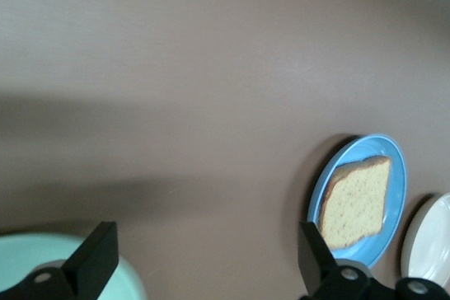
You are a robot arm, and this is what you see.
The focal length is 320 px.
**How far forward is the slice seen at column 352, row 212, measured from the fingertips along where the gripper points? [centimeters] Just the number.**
24.4

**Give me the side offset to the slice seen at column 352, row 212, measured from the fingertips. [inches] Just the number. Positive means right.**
6.7

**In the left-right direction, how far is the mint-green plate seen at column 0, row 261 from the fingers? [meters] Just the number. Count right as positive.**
-0.149

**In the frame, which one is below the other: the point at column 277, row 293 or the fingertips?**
the point at column 277, row 293

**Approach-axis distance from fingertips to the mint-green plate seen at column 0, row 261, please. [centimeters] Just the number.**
5.3

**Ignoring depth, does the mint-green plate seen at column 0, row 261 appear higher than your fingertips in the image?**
no

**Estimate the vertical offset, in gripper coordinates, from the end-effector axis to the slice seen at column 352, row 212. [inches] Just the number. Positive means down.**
3.7

